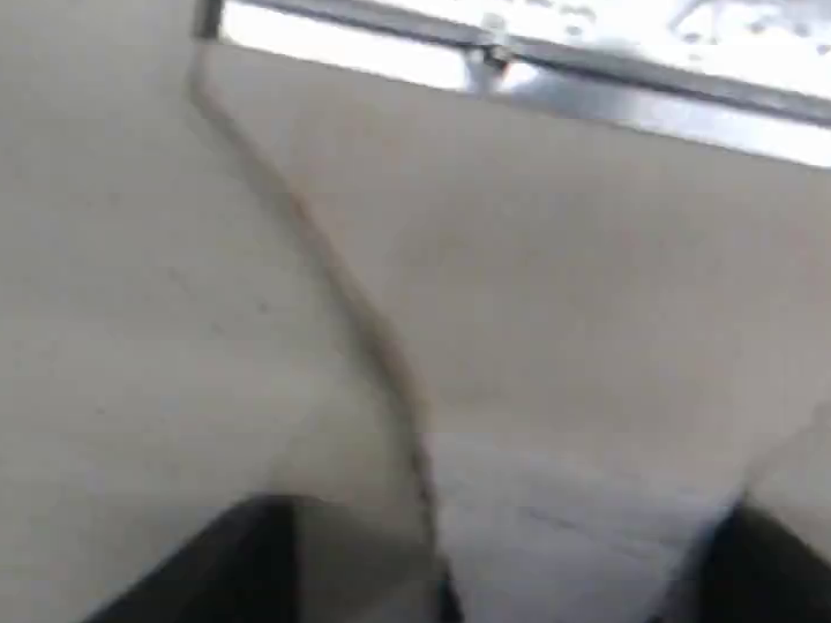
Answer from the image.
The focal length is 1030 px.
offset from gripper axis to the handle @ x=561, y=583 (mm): right: 7 and up: 6
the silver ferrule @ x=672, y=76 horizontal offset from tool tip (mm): right: 17
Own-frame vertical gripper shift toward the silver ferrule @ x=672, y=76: up
